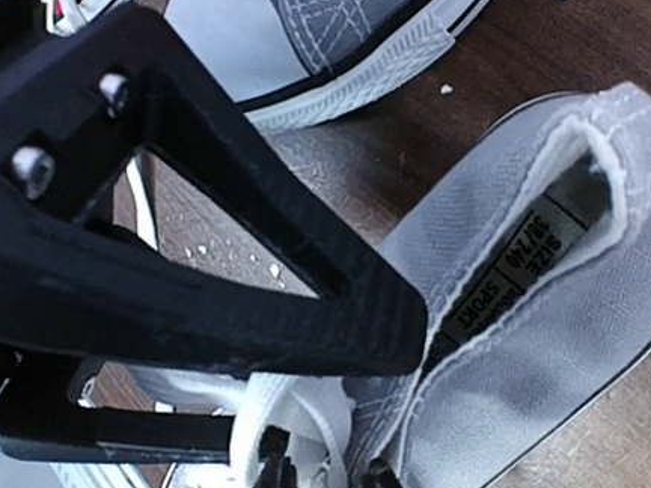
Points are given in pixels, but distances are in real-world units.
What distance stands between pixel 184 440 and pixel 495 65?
12.4 centimetres

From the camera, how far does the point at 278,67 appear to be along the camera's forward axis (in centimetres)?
13.0

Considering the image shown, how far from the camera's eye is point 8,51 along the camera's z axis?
0.068m

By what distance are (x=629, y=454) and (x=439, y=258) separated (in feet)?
0.300

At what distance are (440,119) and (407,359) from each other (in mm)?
86

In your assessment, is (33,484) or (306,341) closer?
(306,341)

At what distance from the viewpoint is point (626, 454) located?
0.125 meters

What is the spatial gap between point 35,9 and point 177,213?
0.153 metres

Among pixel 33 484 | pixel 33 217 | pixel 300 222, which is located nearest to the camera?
pixel 33 217

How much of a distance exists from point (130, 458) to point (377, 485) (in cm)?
5.2

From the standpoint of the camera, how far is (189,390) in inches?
3.99

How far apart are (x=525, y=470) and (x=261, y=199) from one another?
4.87 inches

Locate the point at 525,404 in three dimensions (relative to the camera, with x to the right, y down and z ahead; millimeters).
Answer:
(48, 39, 114)

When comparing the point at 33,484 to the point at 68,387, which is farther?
the point at 33,484

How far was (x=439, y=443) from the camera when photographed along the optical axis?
122 millimetres

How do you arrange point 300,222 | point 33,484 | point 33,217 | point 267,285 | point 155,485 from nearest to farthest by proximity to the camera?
1. point 33,217
2. point 300,222
3. point 267,285
4. point 155,485
5. point 33,484

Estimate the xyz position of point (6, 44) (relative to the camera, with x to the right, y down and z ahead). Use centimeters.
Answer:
(-5.2, -3.1, 6.7)

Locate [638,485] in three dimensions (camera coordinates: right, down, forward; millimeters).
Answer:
(94, 75, 124)

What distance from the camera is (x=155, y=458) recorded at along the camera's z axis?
0.097 metres

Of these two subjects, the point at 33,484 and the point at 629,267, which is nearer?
the point at 629,267

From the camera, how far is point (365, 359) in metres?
0.079

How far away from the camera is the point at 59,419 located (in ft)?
0.300

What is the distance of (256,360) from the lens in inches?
2.90
